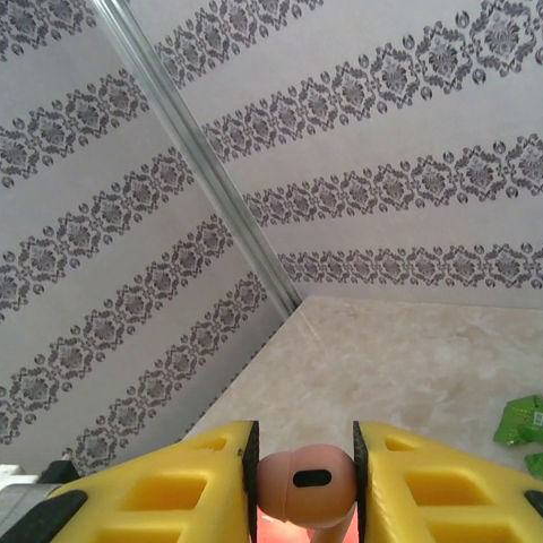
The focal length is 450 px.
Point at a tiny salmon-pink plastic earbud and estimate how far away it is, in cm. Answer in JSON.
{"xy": [303, 481], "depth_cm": 8.4}
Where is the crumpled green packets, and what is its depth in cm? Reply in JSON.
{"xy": [532, 420], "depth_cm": 44.1}
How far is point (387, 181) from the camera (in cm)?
59.7
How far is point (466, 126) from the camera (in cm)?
48.4
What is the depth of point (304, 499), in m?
0.083
